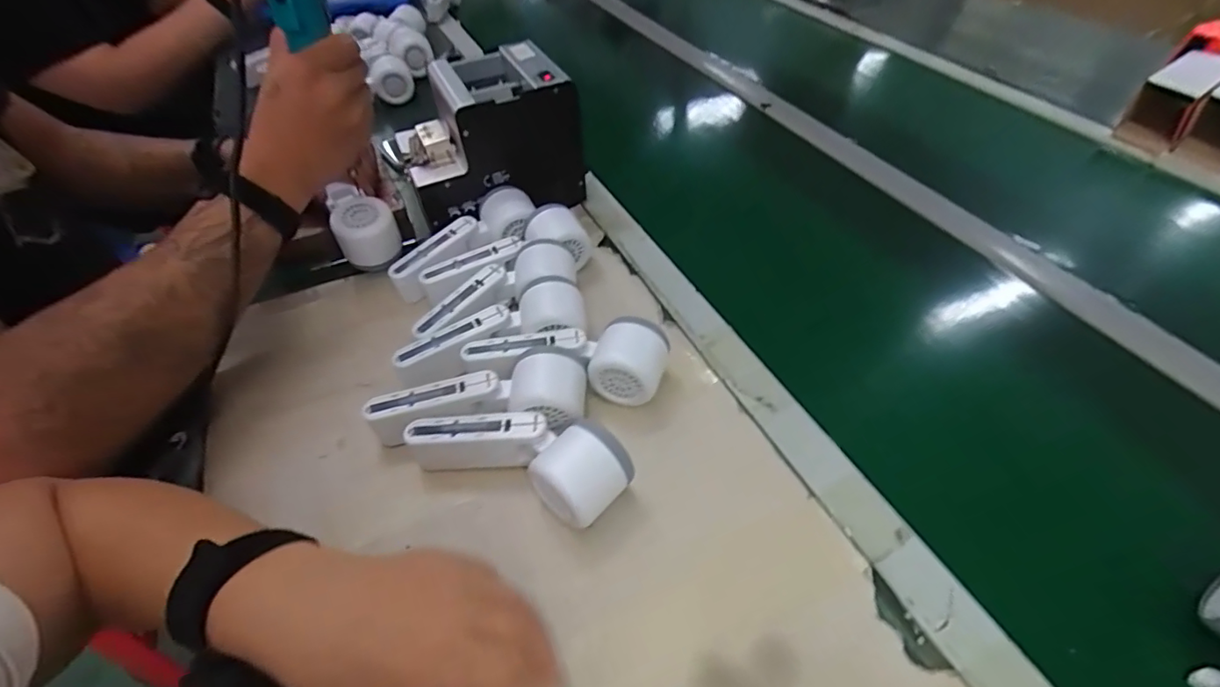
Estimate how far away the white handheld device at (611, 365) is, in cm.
44.7
